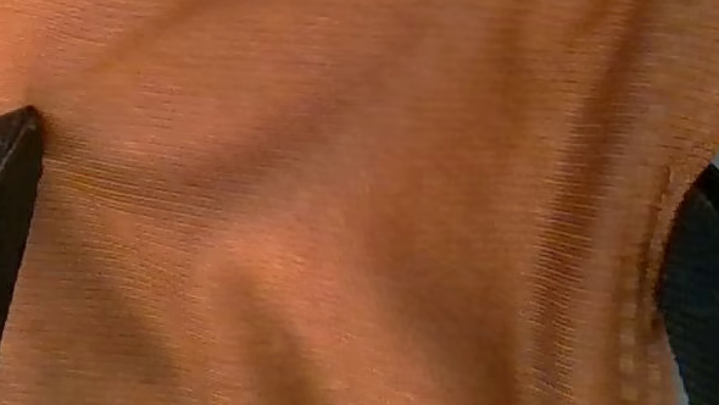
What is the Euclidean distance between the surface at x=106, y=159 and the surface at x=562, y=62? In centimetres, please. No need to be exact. Looks like 6 cm.
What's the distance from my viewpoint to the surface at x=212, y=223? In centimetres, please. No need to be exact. That's 11 cm.
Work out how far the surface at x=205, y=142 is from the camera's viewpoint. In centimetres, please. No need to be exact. The surface at x=205, y=142 sits about 11 cm away.
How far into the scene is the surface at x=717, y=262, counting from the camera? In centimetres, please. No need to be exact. Approximately 9 cm.
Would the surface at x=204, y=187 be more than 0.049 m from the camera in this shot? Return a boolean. True
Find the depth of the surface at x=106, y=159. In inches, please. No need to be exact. The surface at x=106, y=159 sits about 4 in away.
